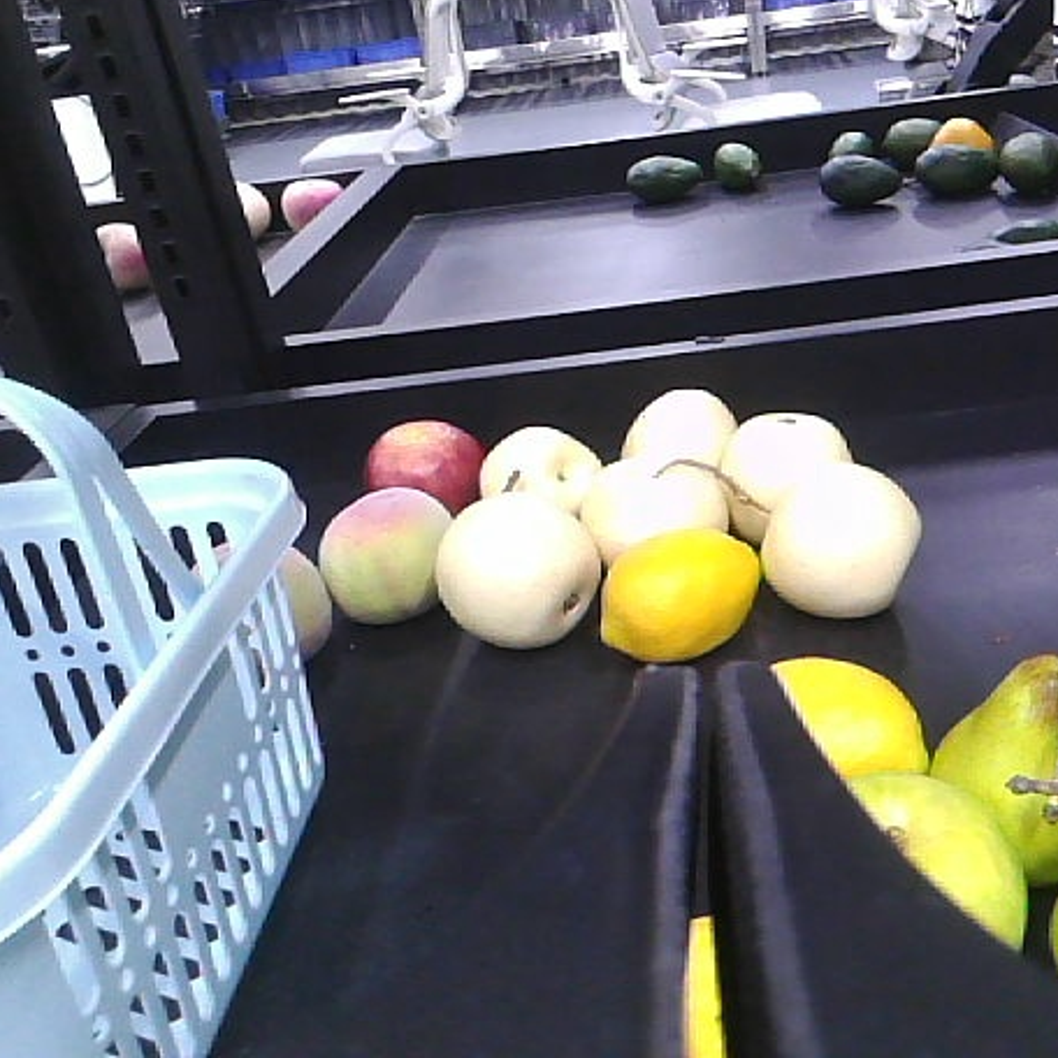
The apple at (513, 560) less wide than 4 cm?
nope
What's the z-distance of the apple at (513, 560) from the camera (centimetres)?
59.2 cm
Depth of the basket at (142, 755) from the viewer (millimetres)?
342 mm
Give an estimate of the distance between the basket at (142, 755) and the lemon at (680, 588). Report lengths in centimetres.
27.8 cm
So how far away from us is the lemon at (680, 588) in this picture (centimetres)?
57.1 cm
